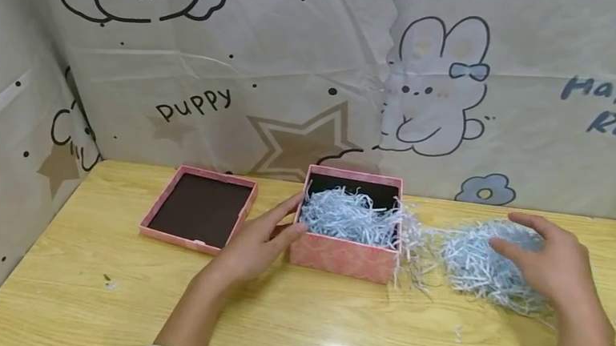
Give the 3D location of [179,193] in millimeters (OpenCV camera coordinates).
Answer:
(-228, 41, 684)

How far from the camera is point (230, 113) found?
2.099 ft

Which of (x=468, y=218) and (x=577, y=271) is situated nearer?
(x=577, y=271)

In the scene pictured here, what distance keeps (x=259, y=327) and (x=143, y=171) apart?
394 mm

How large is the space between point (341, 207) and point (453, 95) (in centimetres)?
24.8

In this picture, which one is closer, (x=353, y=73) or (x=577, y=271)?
(x=577, y=271)

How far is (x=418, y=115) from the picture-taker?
0.630 m

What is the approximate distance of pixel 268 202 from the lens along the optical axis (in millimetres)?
703

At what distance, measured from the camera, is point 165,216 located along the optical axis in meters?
0.660

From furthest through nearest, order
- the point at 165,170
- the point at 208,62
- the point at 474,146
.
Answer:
the point at 165,170 > the point at 474,146 > the point at 208,62

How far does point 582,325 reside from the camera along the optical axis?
0.458 metres

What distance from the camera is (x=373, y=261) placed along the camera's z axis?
568mm

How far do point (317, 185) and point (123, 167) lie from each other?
0.394 metres

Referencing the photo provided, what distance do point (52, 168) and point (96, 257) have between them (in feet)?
0.597

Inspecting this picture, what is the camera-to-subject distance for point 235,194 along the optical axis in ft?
2.268

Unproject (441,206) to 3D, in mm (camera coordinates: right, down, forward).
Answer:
(224, 62, 717)

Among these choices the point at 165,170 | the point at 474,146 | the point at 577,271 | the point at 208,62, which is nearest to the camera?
the point at 577,271

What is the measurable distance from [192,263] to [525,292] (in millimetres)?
470

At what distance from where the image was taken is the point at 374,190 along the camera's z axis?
2.040 feet

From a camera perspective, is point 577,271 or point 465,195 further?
point 465,195

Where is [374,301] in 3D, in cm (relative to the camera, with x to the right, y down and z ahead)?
(9.0, 19.9, 59.4)

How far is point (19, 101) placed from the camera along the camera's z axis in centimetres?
51.9

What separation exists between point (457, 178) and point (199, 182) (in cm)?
44.5
